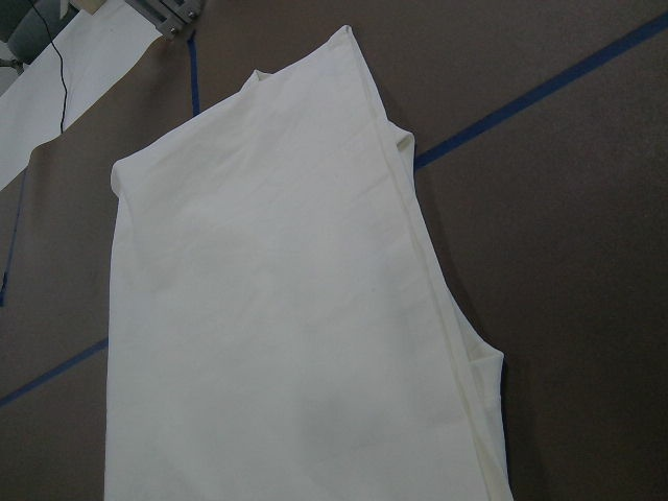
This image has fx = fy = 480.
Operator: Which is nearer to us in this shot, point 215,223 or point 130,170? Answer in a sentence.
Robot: For point 215,223 versus point 130,170, closer to the camera is point 215,223.
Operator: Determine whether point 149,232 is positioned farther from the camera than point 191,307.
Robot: Yes.
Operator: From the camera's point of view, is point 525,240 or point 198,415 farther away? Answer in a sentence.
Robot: Depth comparison of point 198,415 and point 525,240: the farther is point 198,415.
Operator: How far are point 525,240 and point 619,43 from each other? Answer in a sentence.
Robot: Going straight from point 525,240 to point 619,43 covers 13.1 centimetres.
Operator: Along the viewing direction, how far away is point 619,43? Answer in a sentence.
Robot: Judging by eye, point 619,43 is 28.3 centimetres from the camera.
